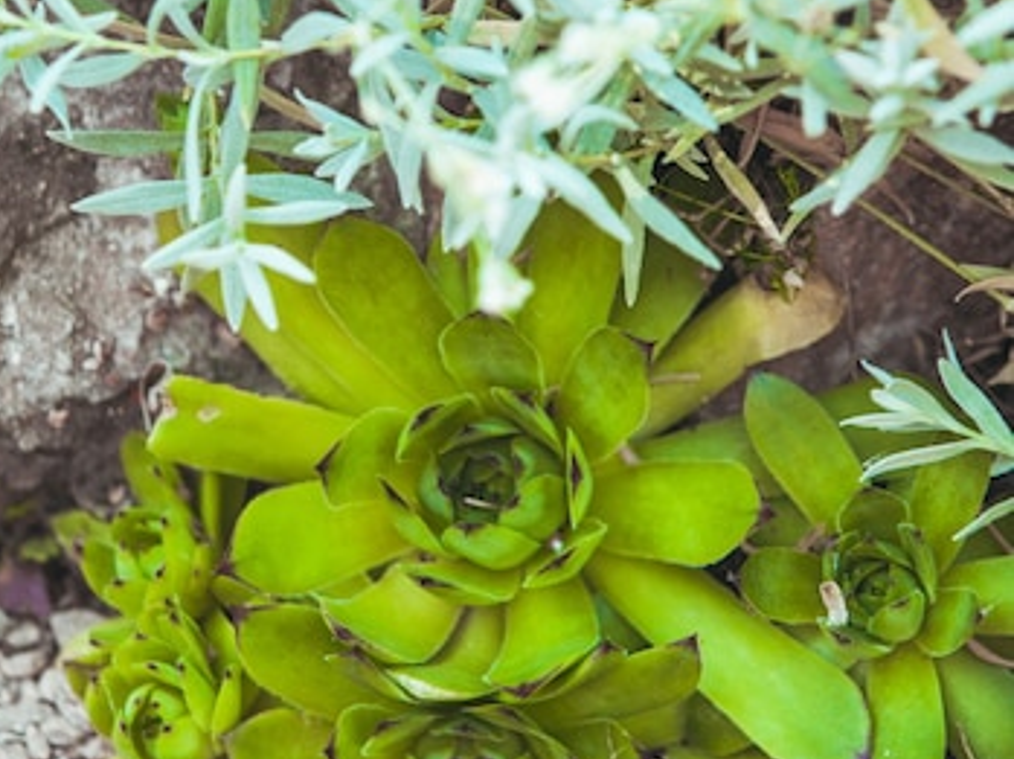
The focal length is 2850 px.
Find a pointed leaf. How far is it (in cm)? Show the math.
Position in the image: (745, 664)
Edge pixels: (602, 551), (861, 757)
Apparent size = √((861 − 602)² + (757 − 551)²) = 331 px
Real size ≈ 6.4 cm
Distance = focal length × real size / apparent size = 2850 × 6.4 / 331 = 55.1 cm
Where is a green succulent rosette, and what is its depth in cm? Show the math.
Position in the image: (477, 440)
Edge pixels: (164, 458), (820, 324)
Apparent size = √((820 − 164)² + (458 − 324)²) = 670 px
Real size ≈ 13.2 cm
Distance = focal length × real size / apparent size = 2850 × 13.2 / 670 = 56.1 cm
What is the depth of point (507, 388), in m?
0.563
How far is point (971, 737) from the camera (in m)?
0.554
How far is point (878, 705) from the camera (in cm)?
55.0
